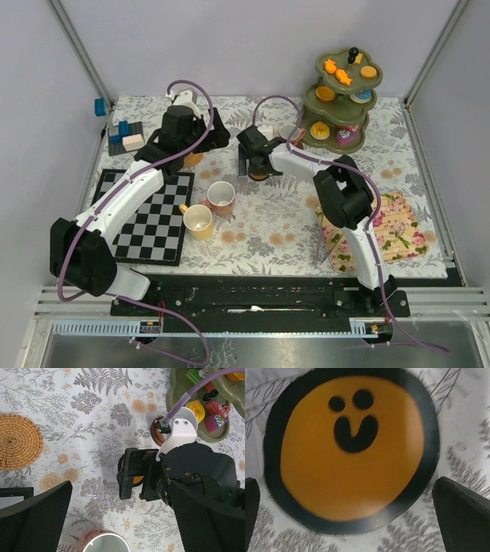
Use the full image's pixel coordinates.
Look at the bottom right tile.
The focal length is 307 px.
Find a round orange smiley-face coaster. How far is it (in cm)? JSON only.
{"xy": [351, 447], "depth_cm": 14.8}
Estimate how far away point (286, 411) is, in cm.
14.4
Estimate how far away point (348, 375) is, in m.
0.14
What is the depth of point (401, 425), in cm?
14.4
